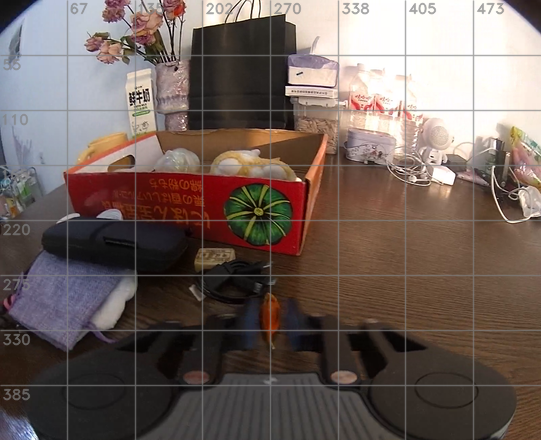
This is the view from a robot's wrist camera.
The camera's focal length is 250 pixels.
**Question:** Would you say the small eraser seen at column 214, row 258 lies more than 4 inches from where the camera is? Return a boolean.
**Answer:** true

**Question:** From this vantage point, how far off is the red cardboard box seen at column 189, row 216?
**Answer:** It's about 9.0 inches away.

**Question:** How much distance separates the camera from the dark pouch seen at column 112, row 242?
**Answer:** 6.4 inches from the camera.

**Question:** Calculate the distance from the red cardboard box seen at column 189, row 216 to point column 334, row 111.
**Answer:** Best guess: 16.0 inches.

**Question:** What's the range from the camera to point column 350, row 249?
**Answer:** I'd estimate 9.3 inches.

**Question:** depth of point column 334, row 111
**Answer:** Somewhere near 18.4 inches.

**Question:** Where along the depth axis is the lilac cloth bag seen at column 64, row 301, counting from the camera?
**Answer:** Roughly 5.4 inches from the viewpoint.

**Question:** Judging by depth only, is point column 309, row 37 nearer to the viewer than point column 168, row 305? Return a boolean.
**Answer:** false

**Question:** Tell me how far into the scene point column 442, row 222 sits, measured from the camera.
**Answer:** 11.4 inches from the camera.

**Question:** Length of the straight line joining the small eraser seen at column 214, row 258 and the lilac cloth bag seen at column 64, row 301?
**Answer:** ~5.2 inches

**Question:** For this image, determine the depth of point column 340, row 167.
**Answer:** 17.6 inches.

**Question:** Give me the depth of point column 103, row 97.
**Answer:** I'd say 28.2 inches.

